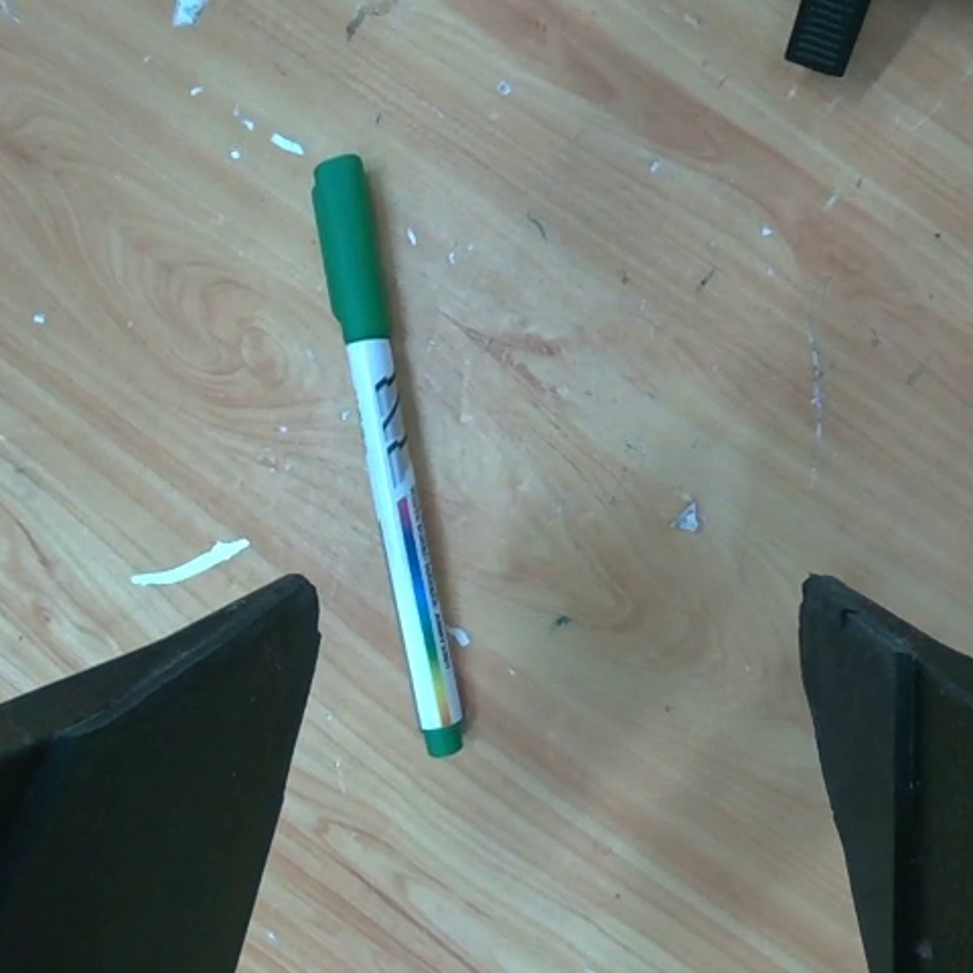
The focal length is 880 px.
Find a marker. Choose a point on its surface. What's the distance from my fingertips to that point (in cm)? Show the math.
Where the fingertips would meet: at (556, 596), depth ≈ 14.9 cm
Marker: at (339, 177), depth ≈ 19.6 cm
Ahead = object depth − fingertip depth = 19.6 − 14.9 = 4.7 cm
Right of the fingertips ≈ -5.1 cm
Down from the fingertips ≈ -8.8 cm
Distance = √(ahead² + right² + down²) = √(4.7² + (-5.1)² + (-8.8)²) = 11.2 cm
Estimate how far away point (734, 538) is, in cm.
20.3
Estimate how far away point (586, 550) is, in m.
0.21
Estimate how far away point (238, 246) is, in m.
0.21
